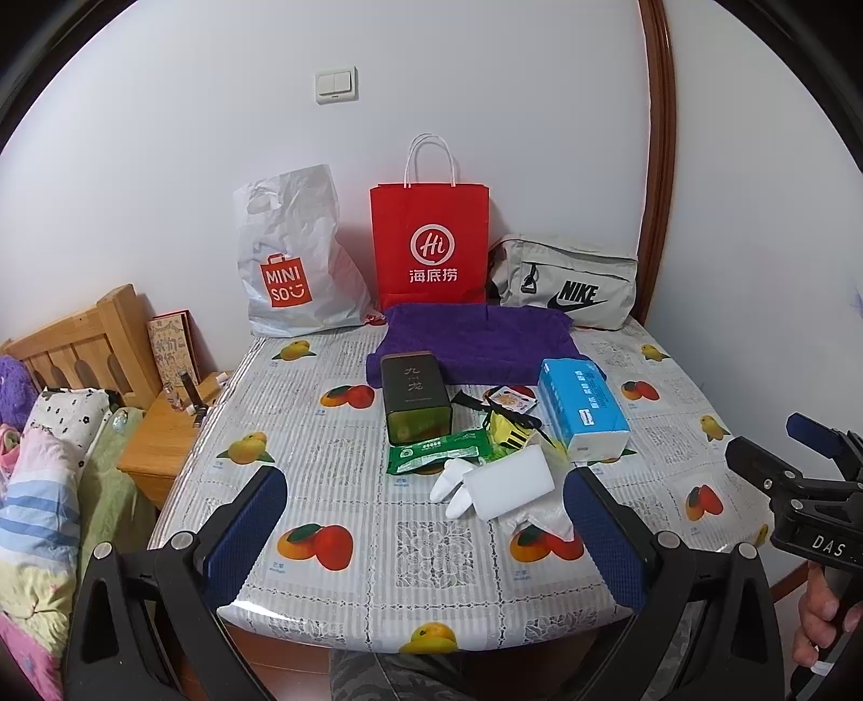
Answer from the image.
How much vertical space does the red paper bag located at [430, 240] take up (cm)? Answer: 26.1
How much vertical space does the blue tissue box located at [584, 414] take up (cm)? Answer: 6.0
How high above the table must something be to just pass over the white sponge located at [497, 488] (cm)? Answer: 7.6
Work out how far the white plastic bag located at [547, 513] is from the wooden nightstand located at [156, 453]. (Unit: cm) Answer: 81.9
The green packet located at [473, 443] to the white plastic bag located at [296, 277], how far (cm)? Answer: 41.0
